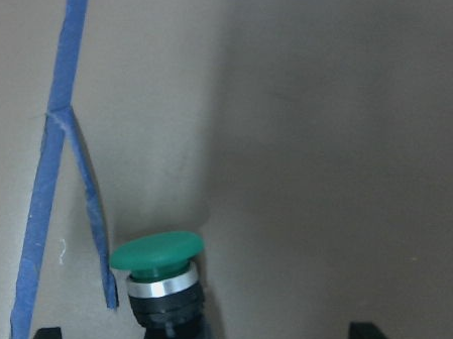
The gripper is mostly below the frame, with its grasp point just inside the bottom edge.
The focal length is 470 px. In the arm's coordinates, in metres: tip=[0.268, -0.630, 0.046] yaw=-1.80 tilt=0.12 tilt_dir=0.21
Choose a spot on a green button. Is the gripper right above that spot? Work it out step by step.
Green button: at (158, 256)
Spot straight below the gripper: (200, 316)
Gap right in the image ≈ -0.015 m
Gap up in the image ≈ 0.024 m
Image right, in the arm's axes = (cos(yaw), sin(yaw)) = (cos(-1.80), sin(-1.80)) = (-0.227, -0.974)
Image up, in the arm's axes = (-sin(yaw), cos(yaw)) = (0.974, -0.227)
Move = gap right × image right + gap up × image up = -0.015 × (-0.227, -0.974) + 0.024 × (0.974, -0.227) = (0.027, 0.009) m
Goal = tip + move = (0.268, -0.630) + (0.027, 0.009) = (0.295, -0.621) m
Length of the move = √(0.027² + 0.009²) = 0.028 m
Lined up (within 0.02 m)? 0.028 ≥ 0.02, so no
